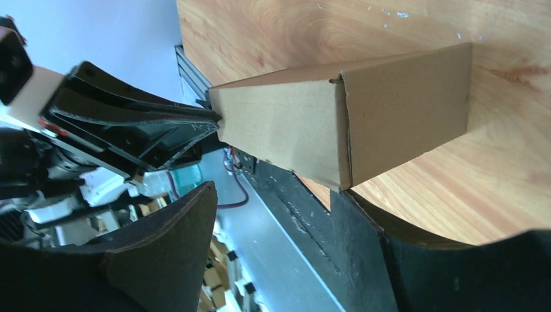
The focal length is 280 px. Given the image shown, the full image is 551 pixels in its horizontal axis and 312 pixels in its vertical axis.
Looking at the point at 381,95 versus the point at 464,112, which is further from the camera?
the point at 464,112

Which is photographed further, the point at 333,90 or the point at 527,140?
the point at 527,140

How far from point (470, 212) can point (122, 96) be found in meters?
0.274

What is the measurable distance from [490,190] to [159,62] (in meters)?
0.696

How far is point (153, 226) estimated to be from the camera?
0.086 m

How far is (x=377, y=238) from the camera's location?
0.079 m

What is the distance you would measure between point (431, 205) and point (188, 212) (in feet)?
0.575

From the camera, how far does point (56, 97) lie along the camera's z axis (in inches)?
8.24

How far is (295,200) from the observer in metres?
0.378

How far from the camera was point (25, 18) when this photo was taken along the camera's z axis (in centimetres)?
50.7

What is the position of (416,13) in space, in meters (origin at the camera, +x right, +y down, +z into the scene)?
(0.086, -0.084, 0.165)

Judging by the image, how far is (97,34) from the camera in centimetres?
57.5

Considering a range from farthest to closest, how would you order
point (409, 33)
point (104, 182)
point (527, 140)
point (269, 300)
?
point (269, 300) → point (104, 182) → point (409, 33) → point (527, 140)

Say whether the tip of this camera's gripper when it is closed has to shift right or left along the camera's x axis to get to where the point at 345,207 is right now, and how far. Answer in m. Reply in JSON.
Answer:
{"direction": "right", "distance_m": 0.035}

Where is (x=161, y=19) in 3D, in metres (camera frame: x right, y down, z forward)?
(-0.249, -0.301, 0.619)

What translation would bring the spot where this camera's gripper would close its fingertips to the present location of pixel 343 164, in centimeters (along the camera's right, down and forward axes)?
(3.7, -1.3, -2.7)

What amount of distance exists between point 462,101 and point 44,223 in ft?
2.041

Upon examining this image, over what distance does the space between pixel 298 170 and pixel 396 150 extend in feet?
0.166

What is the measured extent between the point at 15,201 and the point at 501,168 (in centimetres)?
44.0

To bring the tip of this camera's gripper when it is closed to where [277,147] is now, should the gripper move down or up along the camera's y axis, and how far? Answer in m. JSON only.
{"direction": "up", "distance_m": 0.022}

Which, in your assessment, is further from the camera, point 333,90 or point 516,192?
point 516,192

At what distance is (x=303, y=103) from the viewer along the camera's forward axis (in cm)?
13.4

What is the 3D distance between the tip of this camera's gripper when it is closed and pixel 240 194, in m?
0.453

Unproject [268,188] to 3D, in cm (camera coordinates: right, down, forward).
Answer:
(-0.7, 5.3, 43.9)

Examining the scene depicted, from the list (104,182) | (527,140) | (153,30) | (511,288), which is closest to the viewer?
(511,288)

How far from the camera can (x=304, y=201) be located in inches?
14.20

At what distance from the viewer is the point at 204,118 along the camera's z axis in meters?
0.241
